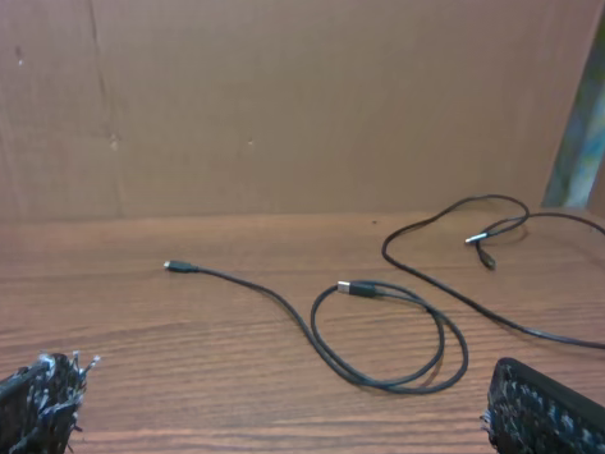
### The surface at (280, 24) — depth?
Somewhere near 54 cm.

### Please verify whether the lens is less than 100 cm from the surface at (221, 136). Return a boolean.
True

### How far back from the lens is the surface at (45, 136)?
I'd estimate 56 cm.

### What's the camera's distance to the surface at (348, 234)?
It's 58 cm away.

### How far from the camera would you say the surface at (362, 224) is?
61 cm or so.

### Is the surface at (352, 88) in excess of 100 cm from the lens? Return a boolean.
False

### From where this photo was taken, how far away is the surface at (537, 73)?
Estimated at 60 cm.

